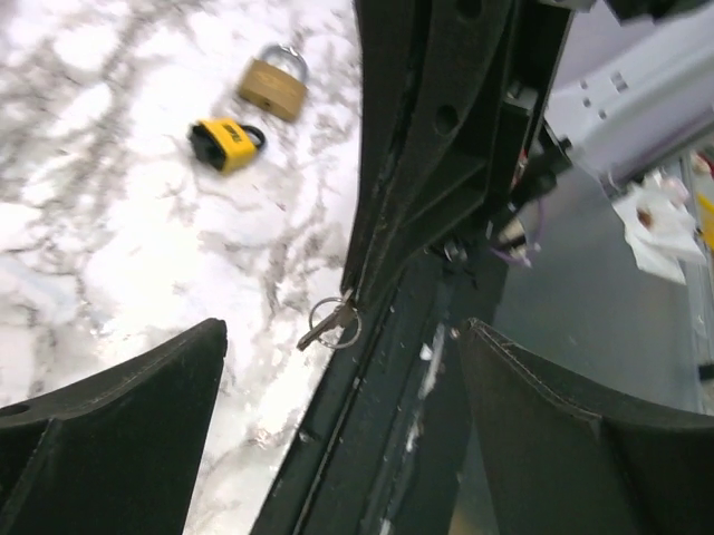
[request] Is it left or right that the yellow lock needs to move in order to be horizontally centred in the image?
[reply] right
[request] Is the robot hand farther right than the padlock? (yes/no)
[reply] yes
